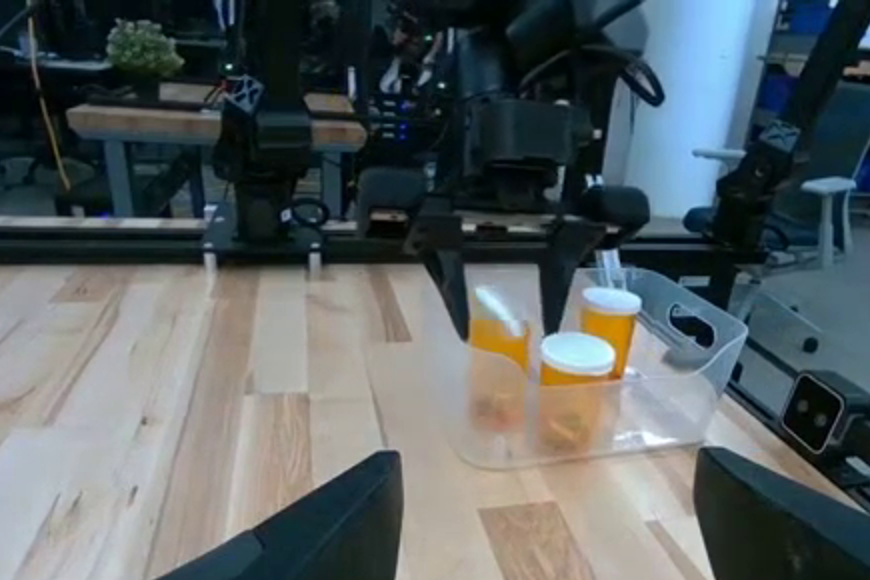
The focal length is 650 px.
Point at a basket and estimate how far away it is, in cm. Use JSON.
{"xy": [659, 407], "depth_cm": 41.6}
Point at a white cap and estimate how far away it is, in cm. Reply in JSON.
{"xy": [579, 353], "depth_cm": 39.7}
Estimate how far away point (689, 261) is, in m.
0.86
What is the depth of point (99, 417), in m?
0.42
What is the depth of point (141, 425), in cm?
41.1
